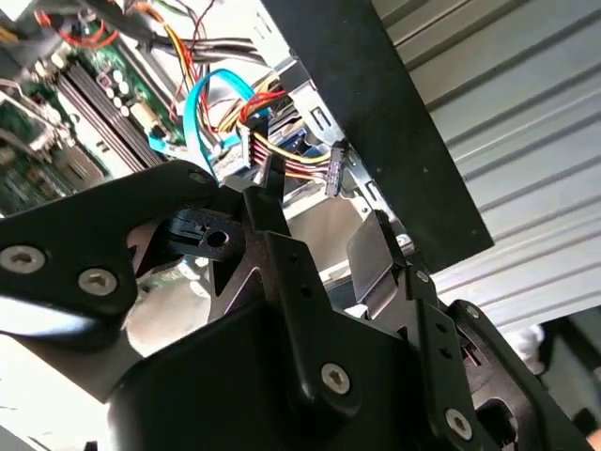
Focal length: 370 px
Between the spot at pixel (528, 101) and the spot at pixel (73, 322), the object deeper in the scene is the spot at pixel (528, 101).
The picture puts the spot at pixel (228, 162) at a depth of 22.9 cm.
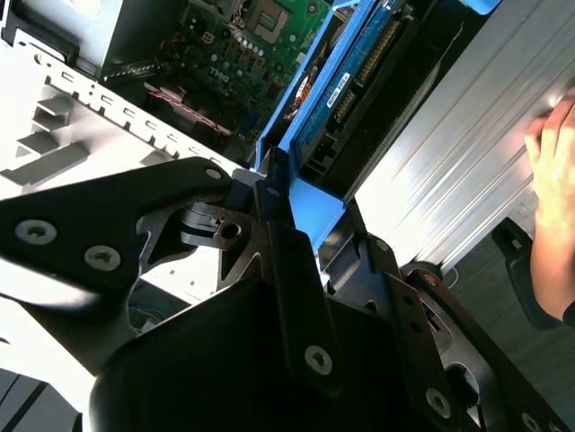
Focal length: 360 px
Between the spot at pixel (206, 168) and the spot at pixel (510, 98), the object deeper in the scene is the spot at pixel (510, 98).
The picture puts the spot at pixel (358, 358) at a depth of 7.8 cm.
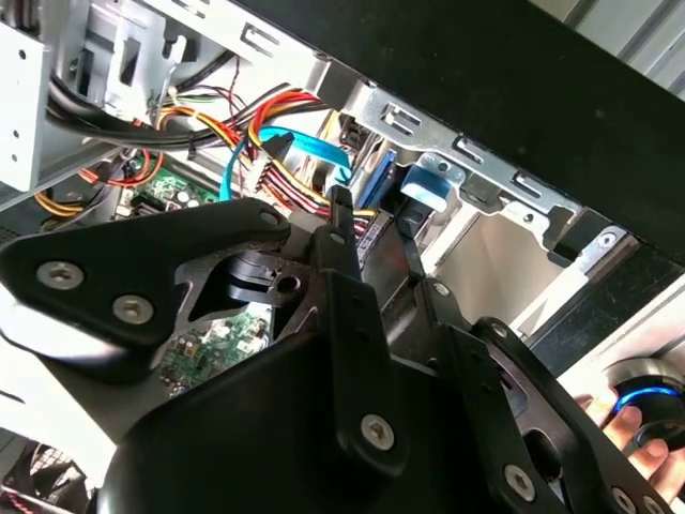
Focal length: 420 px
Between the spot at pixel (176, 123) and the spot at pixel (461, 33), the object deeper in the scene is the spot at pixel (176, 123).
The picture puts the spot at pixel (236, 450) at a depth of 5.9 cm.
